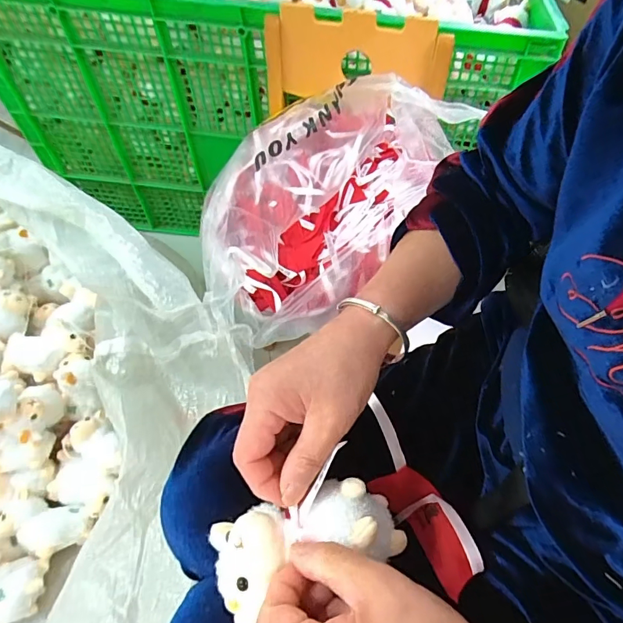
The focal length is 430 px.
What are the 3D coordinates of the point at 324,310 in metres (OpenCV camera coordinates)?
(0.022, -0.002, 0.623)

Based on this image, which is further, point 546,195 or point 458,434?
point 458,434

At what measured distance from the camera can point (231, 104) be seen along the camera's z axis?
0.809 metres

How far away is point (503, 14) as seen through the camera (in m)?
0.735

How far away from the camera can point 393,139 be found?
664 mm

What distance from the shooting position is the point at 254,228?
26.88 inches

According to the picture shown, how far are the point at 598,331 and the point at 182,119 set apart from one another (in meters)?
0.821

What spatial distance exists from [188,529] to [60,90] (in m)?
0.852

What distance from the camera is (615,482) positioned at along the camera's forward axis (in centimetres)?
26.4

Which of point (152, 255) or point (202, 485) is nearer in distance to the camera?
point (202, 485)

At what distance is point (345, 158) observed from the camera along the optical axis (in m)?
0.651

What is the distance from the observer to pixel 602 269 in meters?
0.237

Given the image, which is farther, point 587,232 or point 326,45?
point 326,45

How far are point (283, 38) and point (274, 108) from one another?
0.162 metres

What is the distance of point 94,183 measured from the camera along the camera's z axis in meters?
1.004

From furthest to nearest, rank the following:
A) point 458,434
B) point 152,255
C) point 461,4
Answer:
point 461,4 → point 152,255 → point 458,434

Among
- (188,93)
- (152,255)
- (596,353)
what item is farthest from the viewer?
(188,93)

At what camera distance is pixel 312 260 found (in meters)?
0.670

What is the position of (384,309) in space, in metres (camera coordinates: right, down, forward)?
(0.053, -0.002, 0.304)

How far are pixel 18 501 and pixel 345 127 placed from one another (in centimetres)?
73.8

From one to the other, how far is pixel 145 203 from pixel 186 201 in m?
0.096

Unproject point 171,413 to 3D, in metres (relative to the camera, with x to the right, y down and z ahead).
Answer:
(-0.218, 0.161, 0.734)

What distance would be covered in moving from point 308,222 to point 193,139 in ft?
1.181
